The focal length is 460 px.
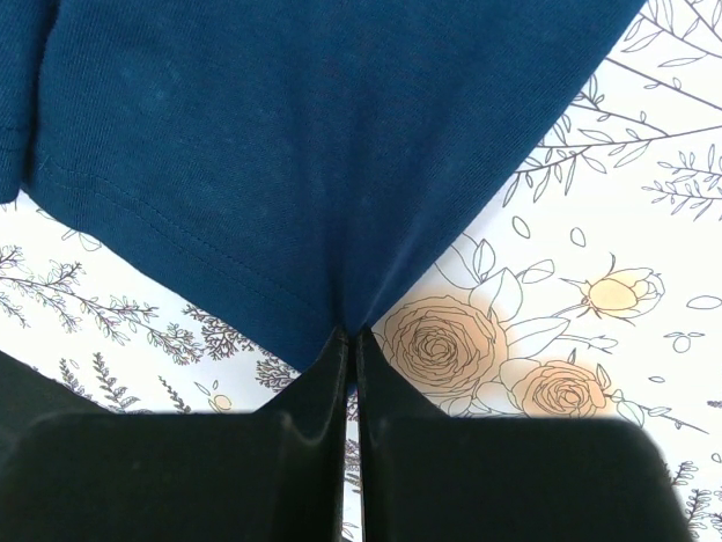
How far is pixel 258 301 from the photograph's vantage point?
152 millimetres

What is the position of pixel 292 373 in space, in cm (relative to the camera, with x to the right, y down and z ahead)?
(-2.5, 3.8, 16.6)

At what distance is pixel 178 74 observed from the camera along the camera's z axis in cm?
12.8

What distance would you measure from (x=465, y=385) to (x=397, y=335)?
0.094ft

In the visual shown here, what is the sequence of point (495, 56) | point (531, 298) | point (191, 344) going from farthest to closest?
point (191, 344), point (531, 298), point (495, 56)

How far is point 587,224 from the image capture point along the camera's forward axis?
0.405 ft

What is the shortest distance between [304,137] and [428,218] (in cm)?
4.1

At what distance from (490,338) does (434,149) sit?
0.203 ft

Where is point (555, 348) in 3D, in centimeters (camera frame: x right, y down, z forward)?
(6.0, 2.4, 14.0)

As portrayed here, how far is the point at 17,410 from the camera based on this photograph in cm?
21.1

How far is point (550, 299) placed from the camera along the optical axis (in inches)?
5.28

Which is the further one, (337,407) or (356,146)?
(356,146)

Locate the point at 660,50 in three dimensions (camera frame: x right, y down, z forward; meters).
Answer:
(0.069, -0.051, 0.105)

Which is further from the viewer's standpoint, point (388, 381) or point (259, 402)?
point (259, 402)

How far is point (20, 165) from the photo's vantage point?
143mm

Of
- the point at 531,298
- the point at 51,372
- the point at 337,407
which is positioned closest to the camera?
the point at 337,407

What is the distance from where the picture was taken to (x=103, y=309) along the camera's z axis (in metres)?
0.173

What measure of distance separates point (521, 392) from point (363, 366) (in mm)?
69

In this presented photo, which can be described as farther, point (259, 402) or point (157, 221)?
point (259, 402)

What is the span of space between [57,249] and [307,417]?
14.1 centimetres

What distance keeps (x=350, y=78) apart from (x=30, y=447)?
108 mm

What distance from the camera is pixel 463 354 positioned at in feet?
0.485

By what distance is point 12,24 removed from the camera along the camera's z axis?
12.7 cm
